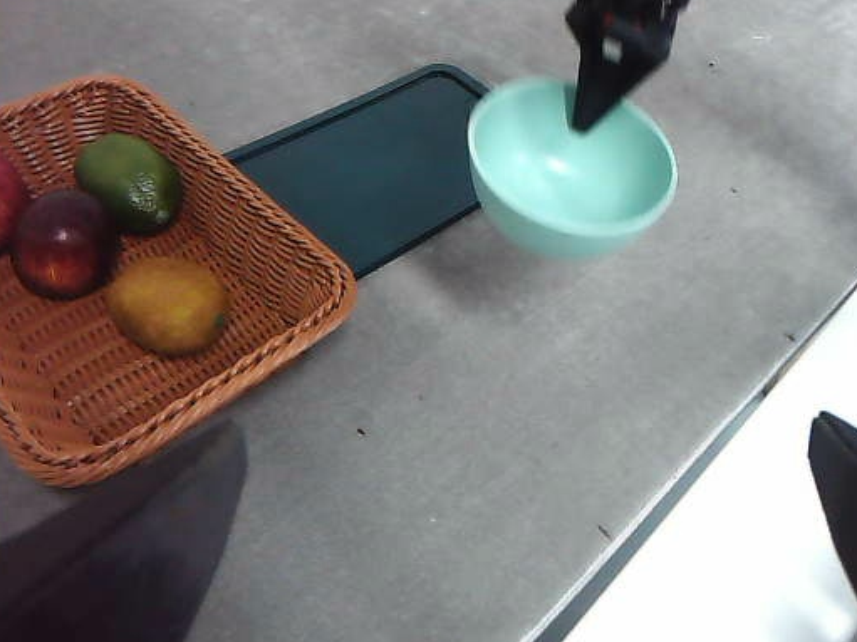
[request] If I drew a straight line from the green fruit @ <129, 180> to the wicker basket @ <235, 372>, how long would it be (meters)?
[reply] That's roughly 0.175 m.
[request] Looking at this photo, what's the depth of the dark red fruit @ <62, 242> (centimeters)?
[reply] Looks like 45.9 cm.
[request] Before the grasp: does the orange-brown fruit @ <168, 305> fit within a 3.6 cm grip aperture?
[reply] no
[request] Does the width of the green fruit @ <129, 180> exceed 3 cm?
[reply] yes
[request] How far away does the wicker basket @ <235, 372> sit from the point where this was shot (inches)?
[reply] Roughly 16.3 in from the viewpoint.
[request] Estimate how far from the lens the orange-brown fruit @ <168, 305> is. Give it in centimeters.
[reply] The depth is 44.4 cm.
